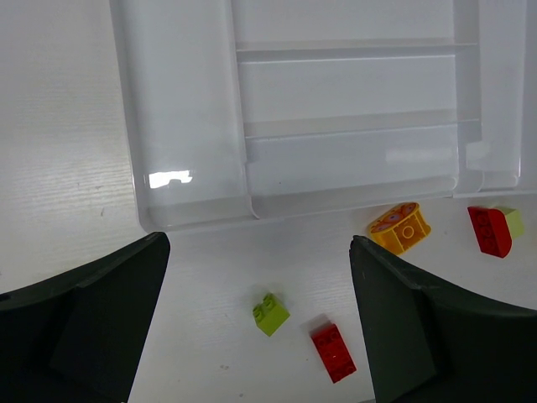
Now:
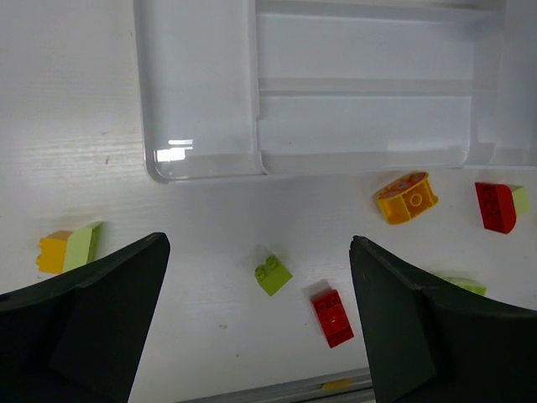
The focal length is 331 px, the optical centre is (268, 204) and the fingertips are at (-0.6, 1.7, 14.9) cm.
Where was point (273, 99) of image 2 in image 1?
[261, 142]
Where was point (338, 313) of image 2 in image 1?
[338, 348]
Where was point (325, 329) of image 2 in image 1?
[326, 365]
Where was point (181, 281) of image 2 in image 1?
[180, 324]
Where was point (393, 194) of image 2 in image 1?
[385, 227]
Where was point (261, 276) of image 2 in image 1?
[259, 316]
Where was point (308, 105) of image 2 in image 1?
[295, 146]
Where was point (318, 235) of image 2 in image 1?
[314, 271]
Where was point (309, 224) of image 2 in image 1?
[304, 261]
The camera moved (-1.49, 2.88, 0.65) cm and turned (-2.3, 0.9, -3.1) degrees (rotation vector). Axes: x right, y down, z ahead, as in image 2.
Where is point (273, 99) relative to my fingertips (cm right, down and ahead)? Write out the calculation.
In image 1: (261, 142)
Lens distortion: small
Without the rotation = (261, 142) rotated by (2.3, -0.9, 3.1) degrees = (259, 128)
Disparity in y = 128 - 99 = 29 px
Pixels from centre = 128 - 204 = -76 px
Depth = (focal length × move down - pixels from centre × move ahead) / disparity = (331 × 2.88 - (-76) × 0.65) / 29 = (953.28 - (-49.4)) / 29 = 1002.68 / 29 = 34.6 cm
Right of the camera = (x - centre x) × depth / focal length = (273 - 268) × 34.6 / 331 = 0.5 cm
Down from the camera = (y - centre y) × depth / focal length = (99 - 204) × 34.6 / 331 = -11.0 cm
Offset = (right, down, depth) - fingertips = (0.5, -11.0, 34.6) - (-0.6, 1.7, 14.9) = (1.1, -12.7, 19.7) cm
If I closed now, would that point be between the fingertips? no
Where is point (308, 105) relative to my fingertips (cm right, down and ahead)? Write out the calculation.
In image 1: (295, 146)
Lens distortion: small
Without the rotation = (295, 146) rotated by (2.3, -0.9, 3.1) degrees = (293, 134)
Disparity in y = 134 - 105 = 29 px
Pixels from centre = 134 - 204 = -70 px
Depth = (focal length × move down - pixels from centre × move ahead) / disparity = (331 × 2.88 - (-70) × 0.65) / 29 = (953.28 - (-45.5)) / 29 = 998.78 / 29 = 34.4 cm
Right of the camera = (x - centre x) × depth / focal length = (308 - 268) × 34.4 / 331 = 4.2 cm
Down from the camera = (y - centre y) × depth / focal length = (105 - 204) × 34.4 / 331 = -10.3 cm
Offset = (right, down, depth) - fingertips = (4.2, -10.3, 34.4) - (-0.6, 1.7, 14.9) = (4.8, -12.0, 19.5) cm
If I closed now, would that point be between the fingertips? no
